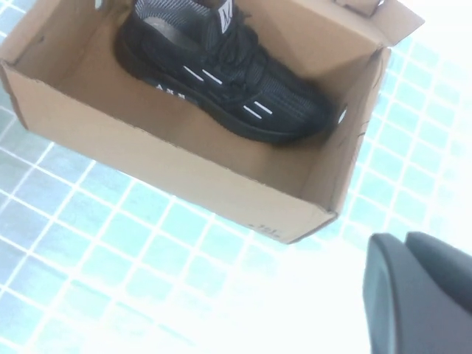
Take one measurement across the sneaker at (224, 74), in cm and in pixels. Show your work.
Physical size ~ 10.1 cm
Edge pixels: (204, 110), (251, 28)
Size in pixels = sqrt((251 - 204)**2 + (110 - 28)**2) = 95 px
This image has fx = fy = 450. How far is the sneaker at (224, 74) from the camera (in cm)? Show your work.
Depth = focal length * physical size / size in pixels = 450 * 10.1 / 95 = 47.8 cm
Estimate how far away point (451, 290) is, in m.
0.086
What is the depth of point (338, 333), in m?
0.486
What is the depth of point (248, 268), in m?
0.491
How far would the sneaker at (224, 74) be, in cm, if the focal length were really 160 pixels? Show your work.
Depth = focal length * physical size / size in pixels = 160 * 10.1 / 95 = 17.0 cm
